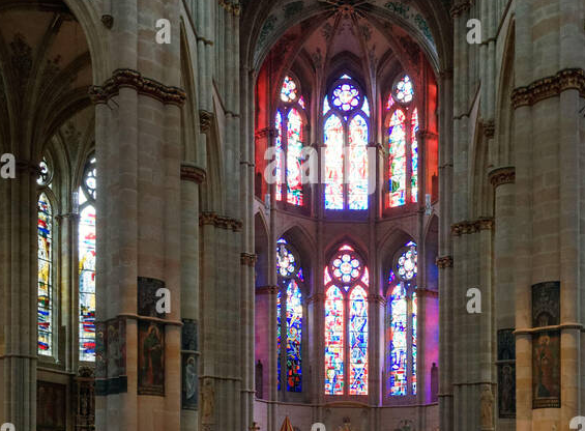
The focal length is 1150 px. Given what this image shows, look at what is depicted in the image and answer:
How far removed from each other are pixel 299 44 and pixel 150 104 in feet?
107

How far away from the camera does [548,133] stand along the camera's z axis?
25.9 meters

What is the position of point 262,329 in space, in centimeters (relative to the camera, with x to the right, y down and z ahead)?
(-146, 559, 5633)

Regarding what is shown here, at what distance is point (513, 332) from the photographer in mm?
27895

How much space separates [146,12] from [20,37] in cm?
1049

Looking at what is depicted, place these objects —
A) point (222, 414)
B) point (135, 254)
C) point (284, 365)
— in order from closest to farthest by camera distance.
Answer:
point (135, 254) → point (222, 414) → point (284, 365)

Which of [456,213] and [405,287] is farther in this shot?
[405,287]

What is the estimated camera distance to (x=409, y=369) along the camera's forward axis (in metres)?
58.9

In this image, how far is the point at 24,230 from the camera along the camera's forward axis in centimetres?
3829

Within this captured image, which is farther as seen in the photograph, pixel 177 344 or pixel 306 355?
pixel 306 355

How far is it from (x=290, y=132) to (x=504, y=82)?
27607 millimetres

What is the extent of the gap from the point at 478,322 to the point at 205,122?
40.4ft

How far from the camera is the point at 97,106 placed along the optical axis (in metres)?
26.7

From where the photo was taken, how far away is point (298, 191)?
60822 mm

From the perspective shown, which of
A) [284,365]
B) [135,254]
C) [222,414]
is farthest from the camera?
[284,365]

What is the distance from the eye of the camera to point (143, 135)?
86.4ft

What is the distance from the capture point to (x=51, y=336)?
42945mm

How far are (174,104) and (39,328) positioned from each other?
57.6 feet

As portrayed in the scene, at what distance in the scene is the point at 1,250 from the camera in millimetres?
37737

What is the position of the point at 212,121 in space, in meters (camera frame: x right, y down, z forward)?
(-2.58, -3.04, 37.42)

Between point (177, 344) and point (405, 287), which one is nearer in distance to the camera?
point (177, 344)

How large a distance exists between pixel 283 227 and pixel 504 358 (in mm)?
31970

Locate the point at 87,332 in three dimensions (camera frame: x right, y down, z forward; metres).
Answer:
(-7.84, 4.46, 44.33)
